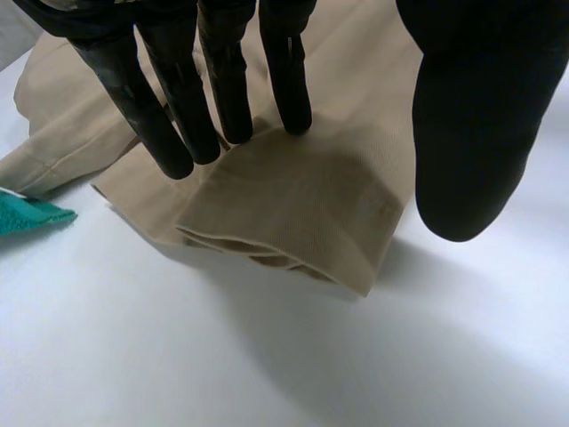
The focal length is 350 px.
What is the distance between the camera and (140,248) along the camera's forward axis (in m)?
0.205

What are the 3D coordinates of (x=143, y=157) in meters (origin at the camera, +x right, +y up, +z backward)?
(-0.094, 0.039, -0.231)

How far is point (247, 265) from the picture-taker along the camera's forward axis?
0.583 feet

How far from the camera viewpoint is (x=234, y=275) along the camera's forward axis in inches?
6.93

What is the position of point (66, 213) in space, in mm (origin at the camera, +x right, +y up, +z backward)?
(-149, 2, -236)

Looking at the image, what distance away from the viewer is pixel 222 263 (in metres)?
0.182

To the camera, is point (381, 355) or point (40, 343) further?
point (40, 343)

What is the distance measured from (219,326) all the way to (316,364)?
1.95 inches

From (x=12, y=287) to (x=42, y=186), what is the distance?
8.4 cm

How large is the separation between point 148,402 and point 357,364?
94mm

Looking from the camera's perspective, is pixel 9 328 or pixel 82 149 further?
pixel 82 149

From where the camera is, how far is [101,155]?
0.261 meters

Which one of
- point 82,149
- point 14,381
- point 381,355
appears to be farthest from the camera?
point 82,149

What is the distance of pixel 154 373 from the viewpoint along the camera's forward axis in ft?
0.523

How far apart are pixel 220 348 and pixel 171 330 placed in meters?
0.029

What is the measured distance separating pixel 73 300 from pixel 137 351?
0.197 ft

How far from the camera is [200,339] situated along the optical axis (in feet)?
0.531

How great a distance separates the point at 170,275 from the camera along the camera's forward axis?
18.8 cm

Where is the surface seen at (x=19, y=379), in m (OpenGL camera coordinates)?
(-0.136, -0.084, -0.178)

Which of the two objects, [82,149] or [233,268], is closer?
[233,268]

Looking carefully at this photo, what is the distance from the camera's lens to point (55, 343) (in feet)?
0.602

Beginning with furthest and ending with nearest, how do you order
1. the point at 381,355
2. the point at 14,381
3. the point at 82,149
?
the point at 82,149 → the point at 14,381 → the point at 381,355

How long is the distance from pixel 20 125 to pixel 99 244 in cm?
30.3
